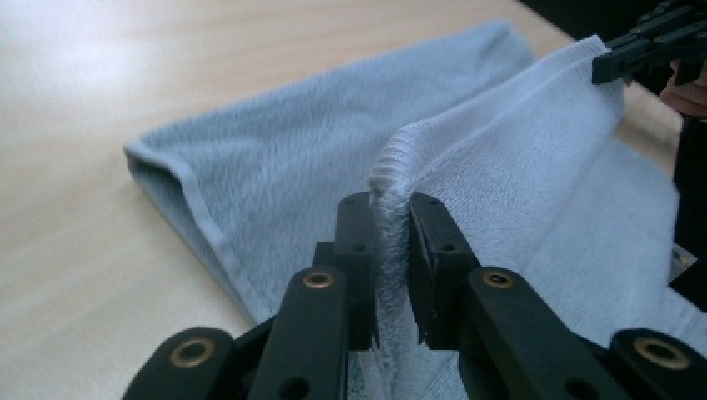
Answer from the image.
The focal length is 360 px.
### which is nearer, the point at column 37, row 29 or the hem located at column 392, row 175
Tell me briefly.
The hem located at column 392, row 175 sits closer.

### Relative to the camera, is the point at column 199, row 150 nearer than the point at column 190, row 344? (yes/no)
No.

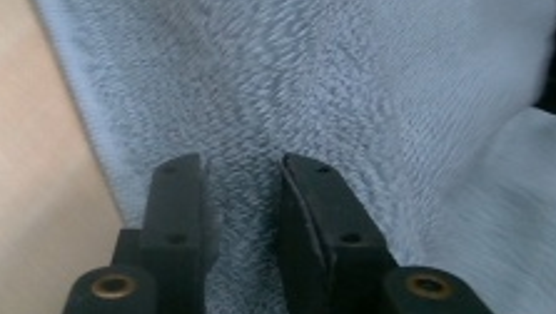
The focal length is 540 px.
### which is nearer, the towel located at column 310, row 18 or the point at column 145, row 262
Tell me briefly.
The point at column 145, row 262 sits closer.

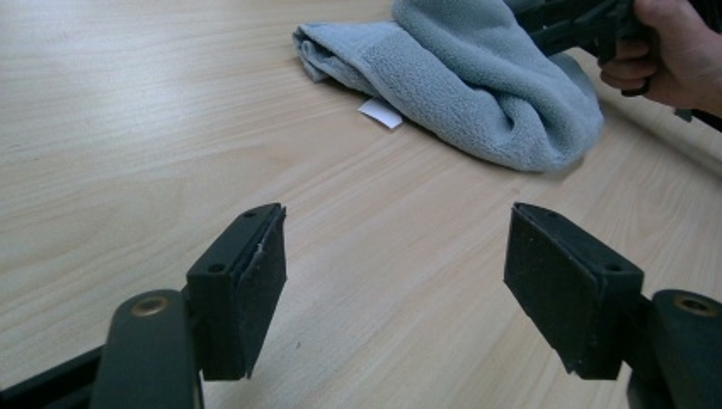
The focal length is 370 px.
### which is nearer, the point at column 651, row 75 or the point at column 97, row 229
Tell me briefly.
The point at column 97, row 229 sits closer.

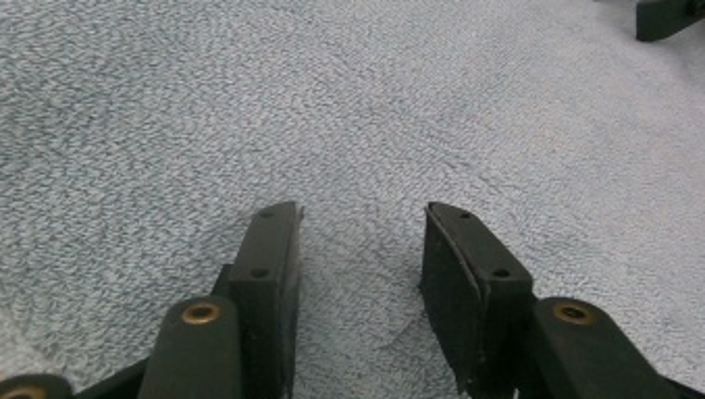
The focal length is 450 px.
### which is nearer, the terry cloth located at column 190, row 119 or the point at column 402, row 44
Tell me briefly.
The terry cloth located at column 190, row 119 sits closer.

